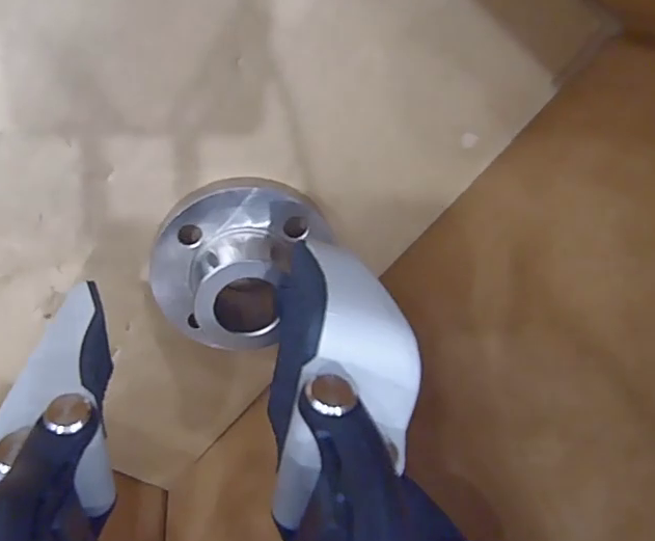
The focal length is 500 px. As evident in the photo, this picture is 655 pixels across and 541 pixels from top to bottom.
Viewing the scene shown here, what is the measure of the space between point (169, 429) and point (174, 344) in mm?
43

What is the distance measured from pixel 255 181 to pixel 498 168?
65 millimetres

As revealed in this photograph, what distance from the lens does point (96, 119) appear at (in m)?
0.121

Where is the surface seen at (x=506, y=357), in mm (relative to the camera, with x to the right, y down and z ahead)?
(37, 19, 113)

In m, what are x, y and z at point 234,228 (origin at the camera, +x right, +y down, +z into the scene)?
(-0.026, -0.012, 0.136)

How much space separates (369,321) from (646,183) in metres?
0.060

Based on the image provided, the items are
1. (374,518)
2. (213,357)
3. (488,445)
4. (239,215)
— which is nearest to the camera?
(374,518)

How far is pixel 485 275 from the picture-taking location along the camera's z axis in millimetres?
129

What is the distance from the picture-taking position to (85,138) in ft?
0.401

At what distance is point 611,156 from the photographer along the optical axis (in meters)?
0.116

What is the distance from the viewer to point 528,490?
0.095m

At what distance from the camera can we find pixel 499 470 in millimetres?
102

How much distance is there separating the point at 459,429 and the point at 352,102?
8.2 cm

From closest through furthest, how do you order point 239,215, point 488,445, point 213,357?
point 488,445 → point 239,215 → point 213,357

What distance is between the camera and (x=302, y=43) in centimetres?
12.2

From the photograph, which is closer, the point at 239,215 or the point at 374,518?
the point at 374,518

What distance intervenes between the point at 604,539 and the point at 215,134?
0.116 m

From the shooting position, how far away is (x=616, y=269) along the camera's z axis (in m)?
0.104

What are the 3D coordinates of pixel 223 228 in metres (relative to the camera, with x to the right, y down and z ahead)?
(-0.029, -0.012, 0.136)

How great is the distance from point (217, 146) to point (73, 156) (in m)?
0.039

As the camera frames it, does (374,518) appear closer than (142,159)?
Yes

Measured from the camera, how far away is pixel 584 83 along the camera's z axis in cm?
13.3
